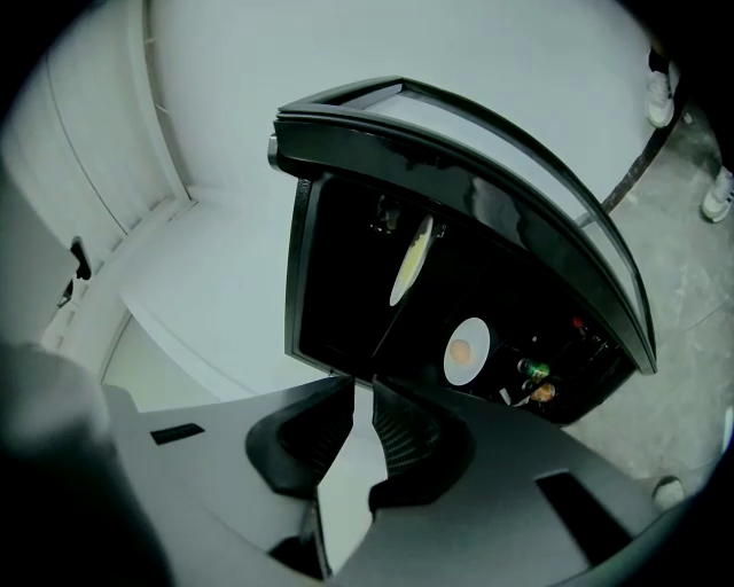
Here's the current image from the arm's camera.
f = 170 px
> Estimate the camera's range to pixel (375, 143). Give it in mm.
It's roughly 107 mm from the lens.
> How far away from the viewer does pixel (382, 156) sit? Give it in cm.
Pixel (382, 156) sits about 11.5 cm away.
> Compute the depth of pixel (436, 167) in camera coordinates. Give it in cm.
About 11.1 cm.
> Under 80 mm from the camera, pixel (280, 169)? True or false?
False
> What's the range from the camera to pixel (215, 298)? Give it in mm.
Depth: 772 mm.
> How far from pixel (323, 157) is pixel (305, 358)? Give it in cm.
It's about 34.0 cm.
